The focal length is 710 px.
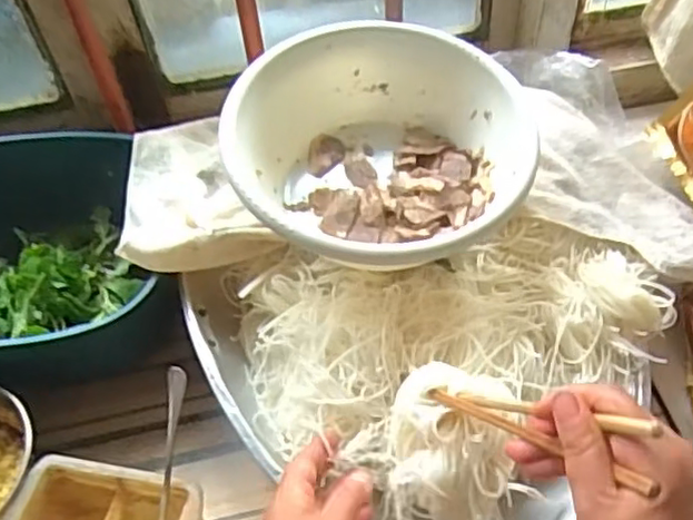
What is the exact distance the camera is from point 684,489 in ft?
1.032

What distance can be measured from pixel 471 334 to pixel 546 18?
43.1 cm

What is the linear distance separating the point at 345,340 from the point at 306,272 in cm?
9.6

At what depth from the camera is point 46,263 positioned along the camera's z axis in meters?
0.711

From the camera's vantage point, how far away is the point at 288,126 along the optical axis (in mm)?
665

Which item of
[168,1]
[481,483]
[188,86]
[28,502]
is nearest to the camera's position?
[481,483]

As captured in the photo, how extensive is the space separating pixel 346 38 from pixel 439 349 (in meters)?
0.304

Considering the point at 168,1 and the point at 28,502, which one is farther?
the point at 168,1

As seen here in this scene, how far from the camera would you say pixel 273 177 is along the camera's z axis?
657 mm

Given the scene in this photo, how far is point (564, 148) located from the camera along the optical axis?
0.682 meters

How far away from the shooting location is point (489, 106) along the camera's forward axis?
644mm

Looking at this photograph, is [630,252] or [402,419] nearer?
[402,419]

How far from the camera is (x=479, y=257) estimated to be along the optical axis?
2.002 feet

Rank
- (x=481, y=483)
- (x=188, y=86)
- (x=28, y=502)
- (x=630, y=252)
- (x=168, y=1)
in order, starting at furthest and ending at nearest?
(x=188, y=86)
(x=168, y=1)
(x=630, y=252)
(x=28, y=502)
(x=481, y=483)

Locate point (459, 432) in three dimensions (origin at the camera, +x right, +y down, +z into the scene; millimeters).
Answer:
(80, 121, 490)

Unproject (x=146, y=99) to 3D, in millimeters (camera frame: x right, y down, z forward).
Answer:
(-223, -180, 827)

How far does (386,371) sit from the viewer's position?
1.770 ft

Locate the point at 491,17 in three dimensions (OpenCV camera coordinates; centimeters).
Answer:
(17.3, -28.7, 83.9)

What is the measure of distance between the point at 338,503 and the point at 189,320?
0.855 feet

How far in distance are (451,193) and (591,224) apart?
0.128m

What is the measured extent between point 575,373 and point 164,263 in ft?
1.179

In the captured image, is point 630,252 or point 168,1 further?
point 168,1

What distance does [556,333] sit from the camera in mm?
562
